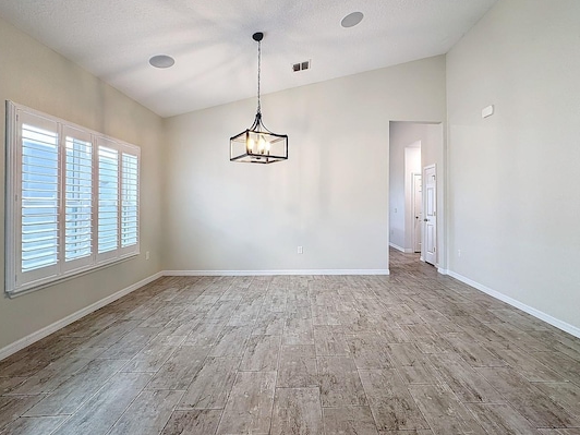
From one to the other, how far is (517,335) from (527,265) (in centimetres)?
105

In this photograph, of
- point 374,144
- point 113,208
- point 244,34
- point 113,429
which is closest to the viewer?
point 113,429

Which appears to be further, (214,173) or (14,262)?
(214,173)

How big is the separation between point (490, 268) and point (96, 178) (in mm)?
5500

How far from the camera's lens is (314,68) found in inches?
184

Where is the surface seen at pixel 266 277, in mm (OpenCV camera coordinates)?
(-397, 1062, 5354)

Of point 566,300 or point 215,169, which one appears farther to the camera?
point 215,169

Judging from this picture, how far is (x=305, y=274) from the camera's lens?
5.47 meters

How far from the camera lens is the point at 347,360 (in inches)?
96.9

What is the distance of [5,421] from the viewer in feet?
6.27

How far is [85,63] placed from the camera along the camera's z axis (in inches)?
134

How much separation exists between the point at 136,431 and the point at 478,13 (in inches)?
233

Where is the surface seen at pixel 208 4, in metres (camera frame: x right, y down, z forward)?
(-0.78, -2.06, 2.76)

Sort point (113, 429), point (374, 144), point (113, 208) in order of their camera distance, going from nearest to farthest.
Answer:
point (113, 429)
point (113, 208)
point (374, 144)

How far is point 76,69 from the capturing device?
11.1ft

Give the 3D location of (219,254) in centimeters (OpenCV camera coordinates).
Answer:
(-128, 67, 558)

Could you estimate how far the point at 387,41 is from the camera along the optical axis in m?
4.23

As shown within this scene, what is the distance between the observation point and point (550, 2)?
9.38ft

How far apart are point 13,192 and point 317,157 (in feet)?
13.4

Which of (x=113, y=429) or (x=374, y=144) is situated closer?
(x=113, y=429)

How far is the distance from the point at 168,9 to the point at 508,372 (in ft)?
14.0

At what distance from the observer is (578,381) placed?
2053 mm

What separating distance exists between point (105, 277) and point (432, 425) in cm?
402
